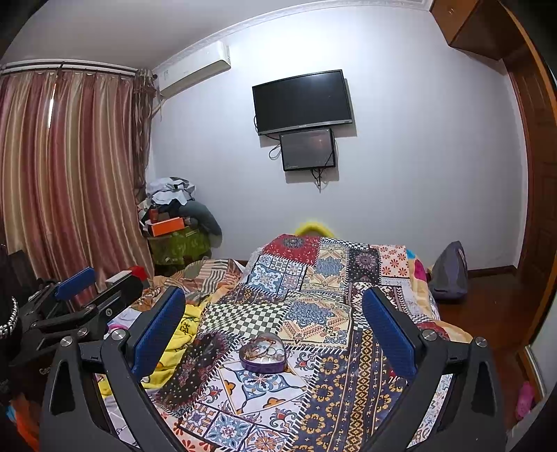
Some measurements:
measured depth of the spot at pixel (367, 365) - 34.2 centimeters
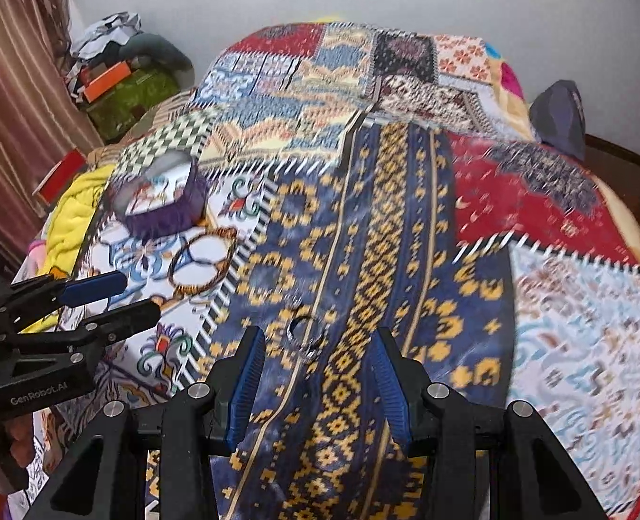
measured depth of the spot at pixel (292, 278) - 20.0 centimeters
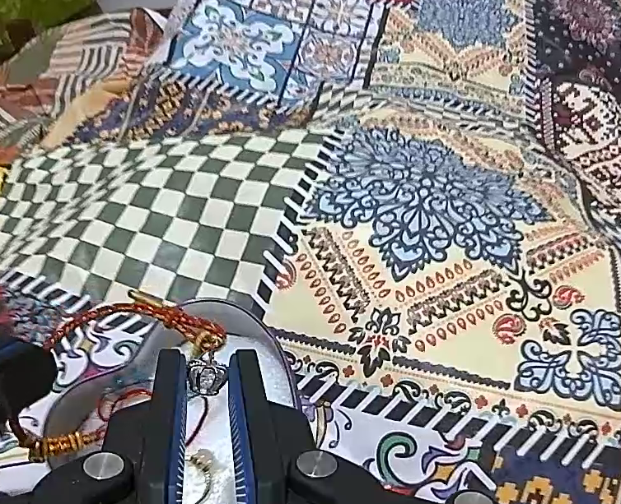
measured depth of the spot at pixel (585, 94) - 45.9 centimeters
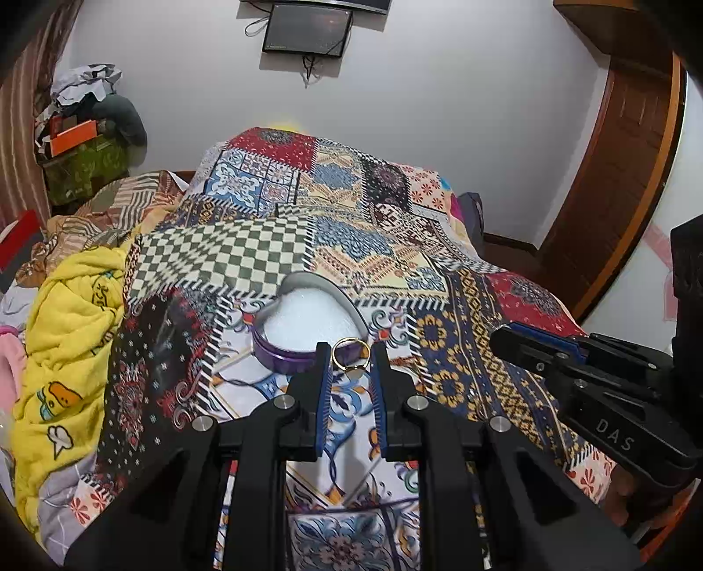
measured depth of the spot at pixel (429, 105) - 121.9 centimeters
